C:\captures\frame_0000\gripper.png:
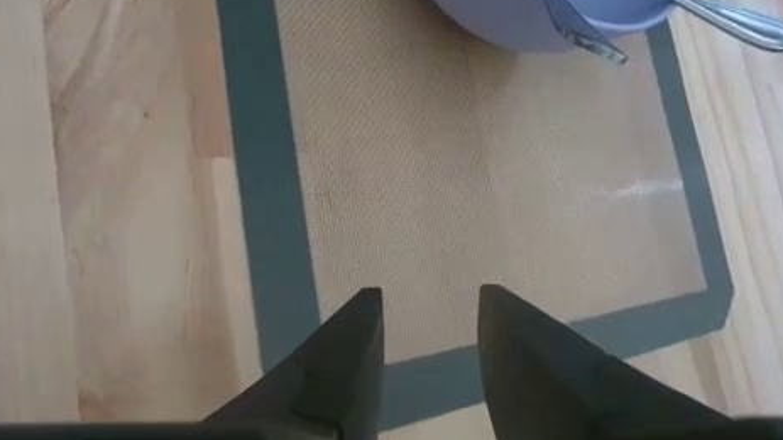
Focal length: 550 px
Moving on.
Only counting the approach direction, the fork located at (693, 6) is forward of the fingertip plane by 15.3 cm.
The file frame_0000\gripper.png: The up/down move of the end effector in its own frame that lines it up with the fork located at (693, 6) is 5.8 cm up.
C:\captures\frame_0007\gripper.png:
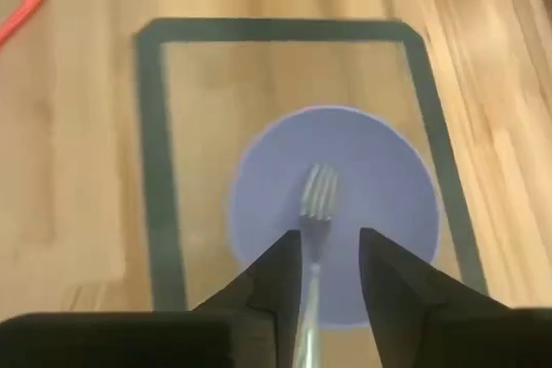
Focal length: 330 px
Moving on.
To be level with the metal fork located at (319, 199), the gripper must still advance 16.1 cm.
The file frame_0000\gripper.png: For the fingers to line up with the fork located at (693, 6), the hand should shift 12.1 cm right.
